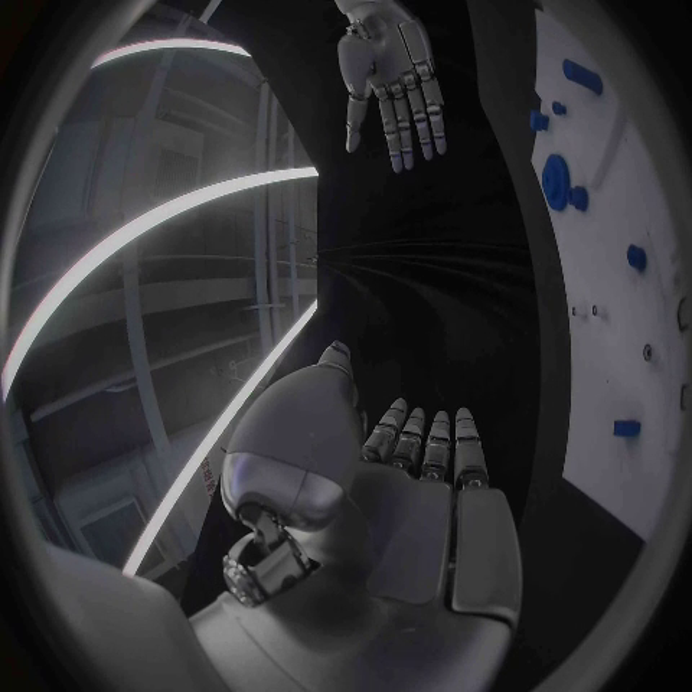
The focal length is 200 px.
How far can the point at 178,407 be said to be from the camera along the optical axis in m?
1.815

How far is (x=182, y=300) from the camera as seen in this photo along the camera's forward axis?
1.679m

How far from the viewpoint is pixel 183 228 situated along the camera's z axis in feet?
5.296

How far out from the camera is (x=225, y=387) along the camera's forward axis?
2.268 metres

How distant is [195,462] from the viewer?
1.213 m

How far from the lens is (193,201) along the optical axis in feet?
3.622
